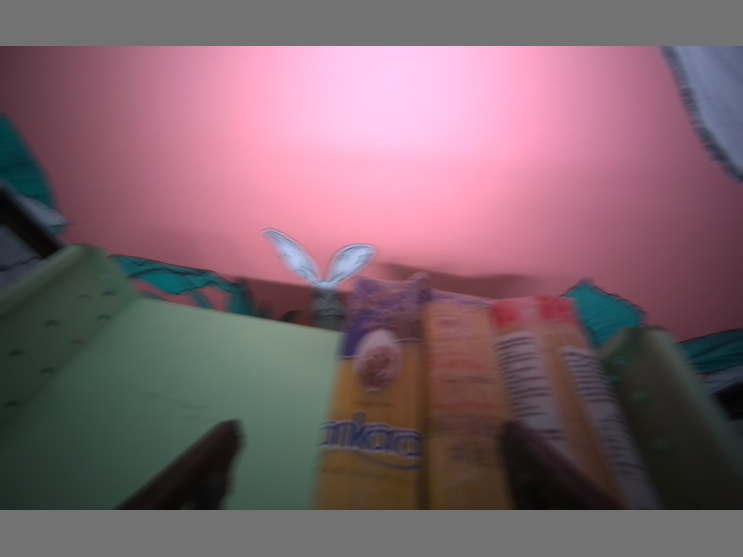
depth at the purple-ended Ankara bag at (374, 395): 8.1 inches
